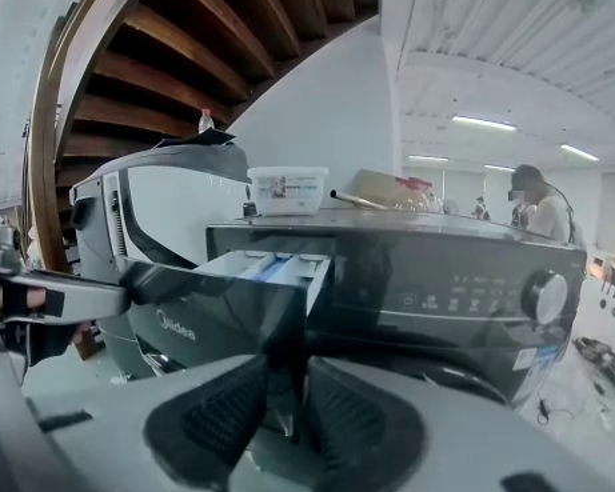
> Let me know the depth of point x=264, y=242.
I'd say 27.1 cm.
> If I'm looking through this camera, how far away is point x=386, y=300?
The camera is 21.6 cm from point x=386, y=300.
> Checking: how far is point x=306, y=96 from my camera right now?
It's about 142.9 cm away.
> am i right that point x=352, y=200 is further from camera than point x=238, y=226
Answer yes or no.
yes
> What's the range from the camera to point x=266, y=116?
Roughly 149.8 cm from the viewpoint.
